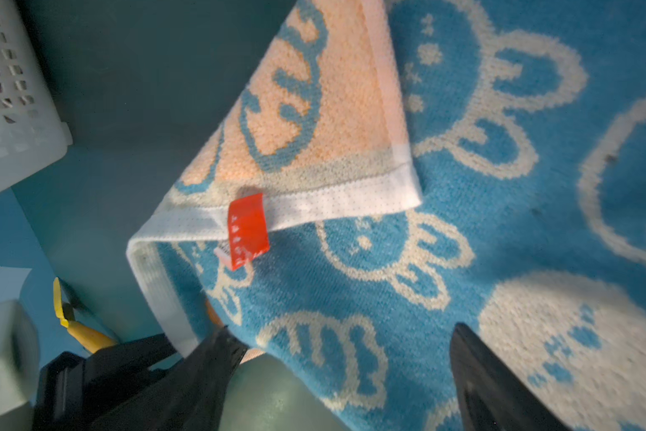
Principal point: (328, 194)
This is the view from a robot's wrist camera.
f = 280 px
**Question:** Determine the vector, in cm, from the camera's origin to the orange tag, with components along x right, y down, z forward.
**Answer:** (-3.3, 2.0, 11.2)

